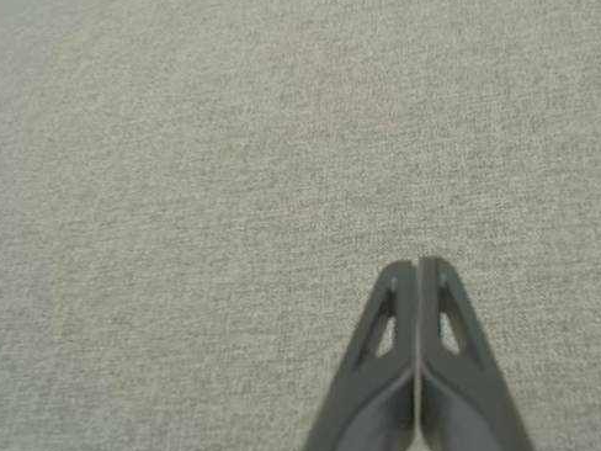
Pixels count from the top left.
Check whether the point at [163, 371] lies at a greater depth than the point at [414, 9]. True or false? false
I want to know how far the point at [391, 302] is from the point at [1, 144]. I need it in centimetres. Roughly 23.4 centimetres.
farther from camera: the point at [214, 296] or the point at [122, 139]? Probably the point at [122, 139].
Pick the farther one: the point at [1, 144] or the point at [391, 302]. The point at [1, 144] is deeper.
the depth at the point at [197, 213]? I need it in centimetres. About 20.3 centimetres from the camera.
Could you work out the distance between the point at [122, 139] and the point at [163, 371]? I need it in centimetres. They're about 10.8 centimetres apart.
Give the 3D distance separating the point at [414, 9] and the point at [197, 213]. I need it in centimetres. Estimated: 11.9 centimetres.
